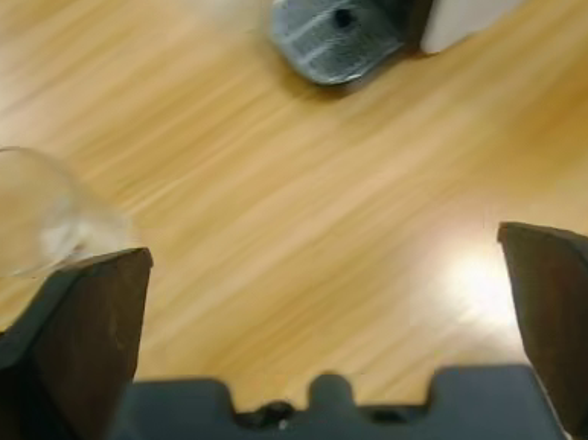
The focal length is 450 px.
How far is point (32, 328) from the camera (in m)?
0.078
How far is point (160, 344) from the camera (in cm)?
31.5
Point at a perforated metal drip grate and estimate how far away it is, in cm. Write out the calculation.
Location: (331, 32)
Edges: (288, 61), (367, 2)
Size in the image = √((367 - 288)² + (61 - 2)²) = 99 px
True size ≈ 7.4 cm
Distance = focal length × true size / size in the image = 450 × 7.4 / 99 = 33.6 cm
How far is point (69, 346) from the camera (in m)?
0.083
